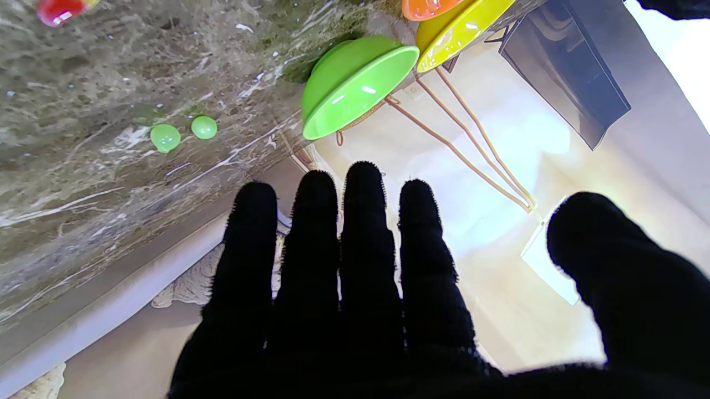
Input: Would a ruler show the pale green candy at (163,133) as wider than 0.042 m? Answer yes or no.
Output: no
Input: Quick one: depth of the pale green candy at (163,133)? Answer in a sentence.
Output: Measured from the camera, the pale green candy at (163,133) is 22.8 cm away.
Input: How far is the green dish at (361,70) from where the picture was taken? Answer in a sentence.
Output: The green dish at (361,70) sits 25.9 cm from the camera.
